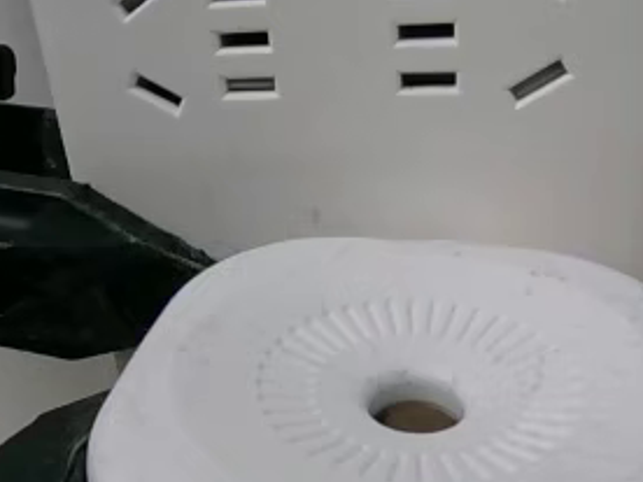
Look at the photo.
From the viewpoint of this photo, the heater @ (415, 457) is 2.9 in away.
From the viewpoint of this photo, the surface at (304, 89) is 4.4 in away.
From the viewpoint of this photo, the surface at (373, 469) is 2.8 in away.
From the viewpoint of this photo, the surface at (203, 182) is 4.8 in away.
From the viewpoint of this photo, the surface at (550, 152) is 4.2 in away.
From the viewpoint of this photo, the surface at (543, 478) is 2.8 in away.
